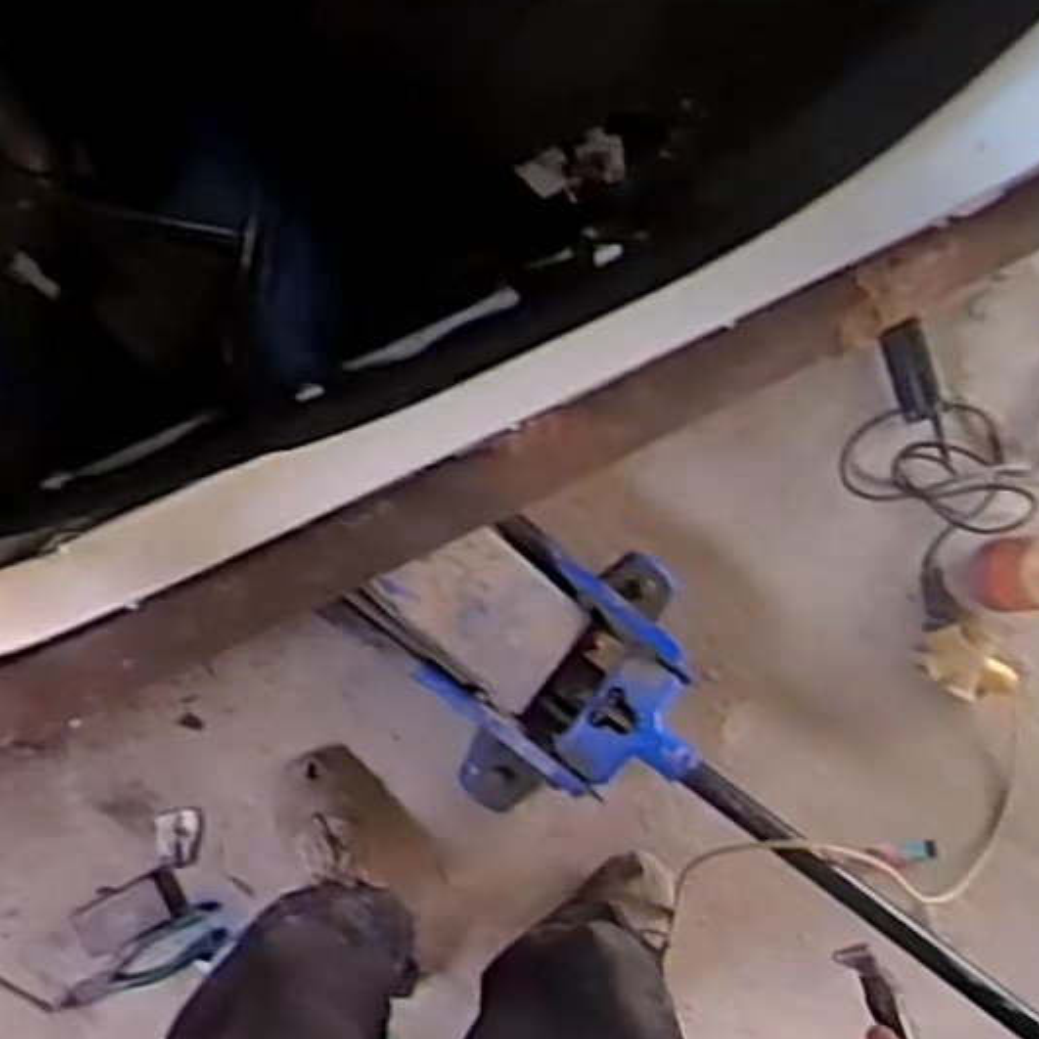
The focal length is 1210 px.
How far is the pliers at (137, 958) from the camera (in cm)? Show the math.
Opposite edges: (65, 1006), (232, 919)
Real size across the view ≈ 21.7 cm
Size in pixels = √((232 − 65)² + (1006 − 919)²) = 188 px
Depth = focal length × real size ÷ size in pixels = 1210 × 21.7 ÷ 188 = 139.7 cm
